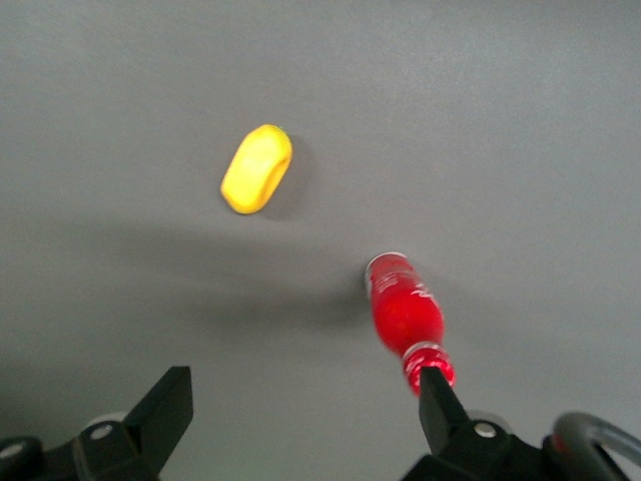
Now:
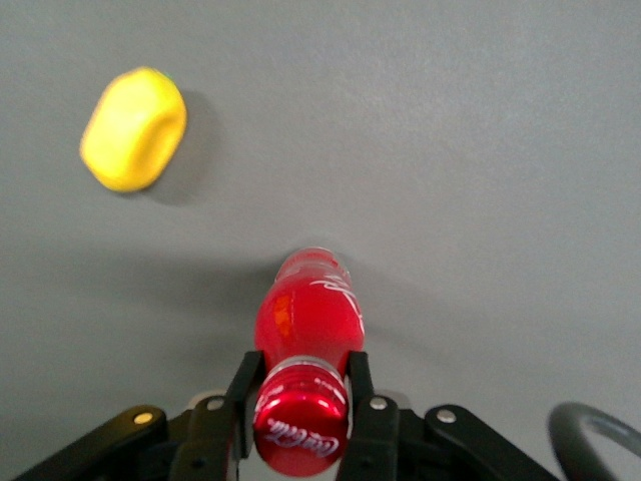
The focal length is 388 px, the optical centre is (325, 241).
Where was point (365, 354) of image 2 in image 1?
on the gripper
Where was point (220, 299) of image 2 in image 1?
[311, 290]
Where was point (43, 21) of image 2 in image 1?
[188, 87]
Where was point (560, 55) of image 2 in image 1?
[580, 103]
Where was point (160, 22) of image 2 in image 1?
[272, 85]
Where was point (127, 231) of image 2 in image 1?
[243, 240]
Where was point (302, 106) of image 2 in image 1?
[377, 146]
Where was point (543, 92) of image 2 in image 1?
[565, 132]
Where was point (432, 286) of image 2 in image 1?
[473, 281]
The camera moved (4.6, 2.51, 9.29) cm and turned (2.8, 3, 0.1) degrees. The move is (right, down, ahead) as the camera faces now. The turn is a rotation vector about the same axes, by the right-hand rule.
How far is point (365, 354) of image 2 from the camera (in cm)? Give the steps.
In image 1: it moves with the camera, so can't triangulate
Depth: about 14.4 cm
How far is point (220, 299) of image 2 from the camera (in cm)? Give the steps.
In image 1: (311, 290)
Lens distortion: small
With the camera's turn undone = (311, 290) rotated by (-2.8, -3, -0.1) degrees = (291, 310)
Disparity in x = 291 - 220 = 71 px
Pixels from centre = 291 - 325 = -34 px
Depth = (focal length * move right - pixels from centre * move ahead) / disparity = (388 * 4.6 - (-34) * 9.29) / 71 = (1784.8 - (-315.86)) / 71 = 2100.66 / 71 = 29.6 cm
